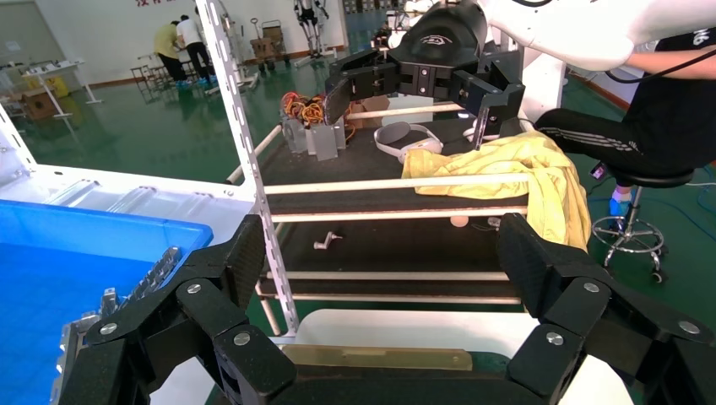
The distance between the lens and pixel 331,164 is 1449 millimeters.
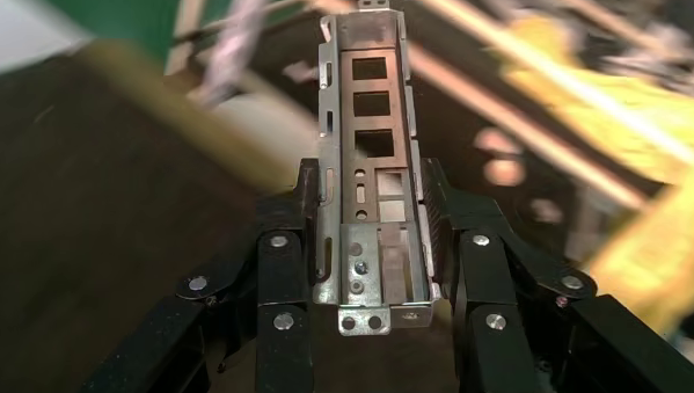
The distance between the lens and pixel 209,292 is 105 millimeters.
